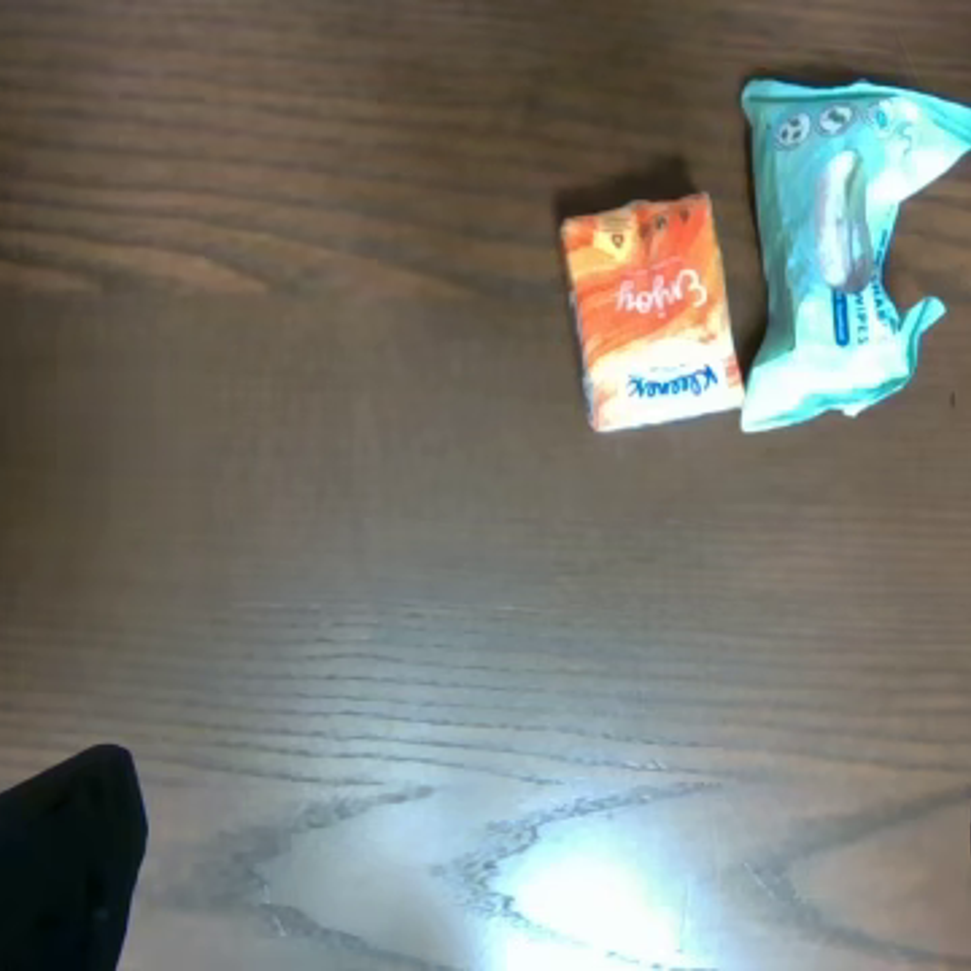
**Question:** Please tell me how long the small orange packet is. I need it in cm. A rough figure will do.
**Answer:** Around 7 centimeters

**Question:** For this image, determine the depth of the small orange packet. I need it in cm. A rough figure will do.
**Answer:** Around 29 centimeters

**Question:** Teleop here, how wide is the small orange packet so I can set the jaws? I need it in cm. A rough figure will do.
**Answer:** Around 5 centimeters

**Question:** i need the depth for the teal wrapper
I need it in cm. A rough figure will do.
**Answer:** Around 28 centimeters

